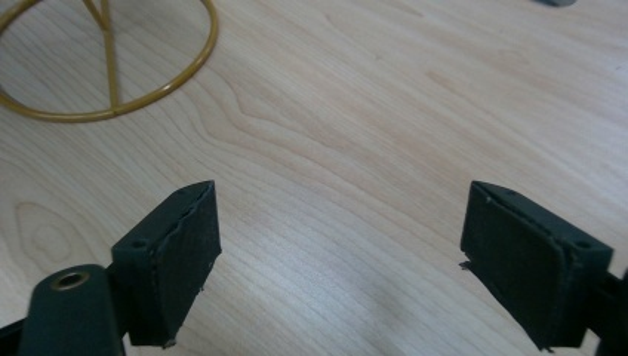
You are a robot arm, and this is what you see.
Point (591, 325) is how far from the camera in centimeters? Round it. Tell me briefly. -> Around 7 cm.
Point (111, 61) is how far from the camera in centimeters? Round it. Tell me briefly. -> Around 22 cm.
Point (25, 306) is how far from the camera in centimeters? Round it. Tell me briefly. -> Around 14 cm.
